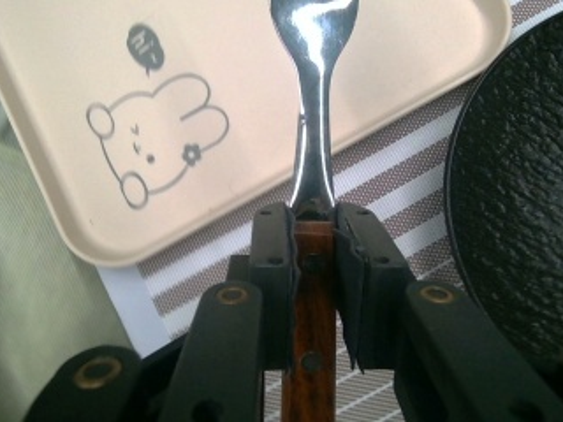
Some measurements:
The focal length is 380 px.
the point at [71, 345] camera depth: 22 centimetres
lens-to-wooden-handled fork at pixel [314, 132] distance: 10 centimetres
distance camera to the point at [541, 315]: 18 centimetres
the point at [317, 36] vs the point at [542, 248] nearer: the point at [317, 36]
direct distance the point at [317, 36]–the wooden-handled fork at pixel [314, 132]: 2 centimetres
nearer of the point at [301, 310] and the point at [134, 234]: the point at [301, 310]
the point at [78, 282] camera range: 22 centimetres
